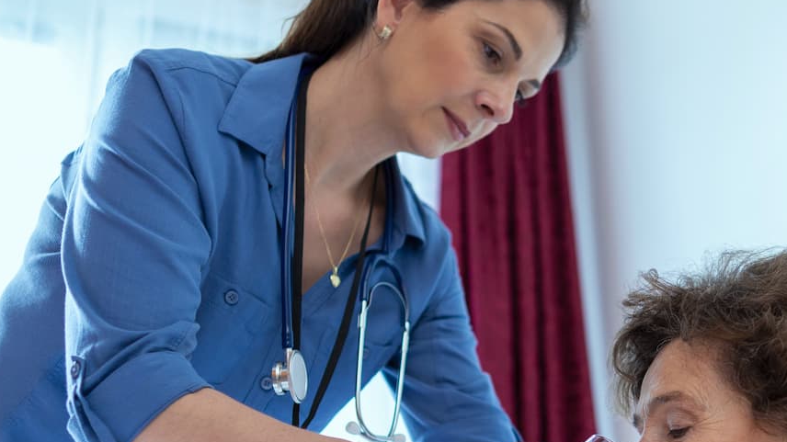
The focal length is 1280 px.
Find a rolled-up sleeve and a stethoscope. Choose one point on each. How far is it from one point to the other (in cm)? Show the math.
Rolled-up sleeve: pixel (130, 266), depth ~ 94.8 cm
Stethoscope: pixel (293, 297), depth ~ 116.6 cm
Difference across the image ~ 7.8 cm
Depth difference = 116.6 - 94.8 = 21.8 cm
Total distance = sqrt(difference across the image**2 + depth difference**2) = sqrt(7.8**2 + 21.8**2) = 23.2 cm
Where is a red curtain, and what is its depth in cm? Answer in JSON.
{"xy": [519, 282], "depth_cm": 217.9}
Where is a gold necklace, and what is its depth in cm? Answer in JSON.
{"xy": [324, 231], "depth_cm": 124.4}
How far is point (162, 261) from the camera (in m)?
0.964
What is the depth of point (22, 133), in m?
1.856
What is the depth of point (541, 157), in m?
2.280
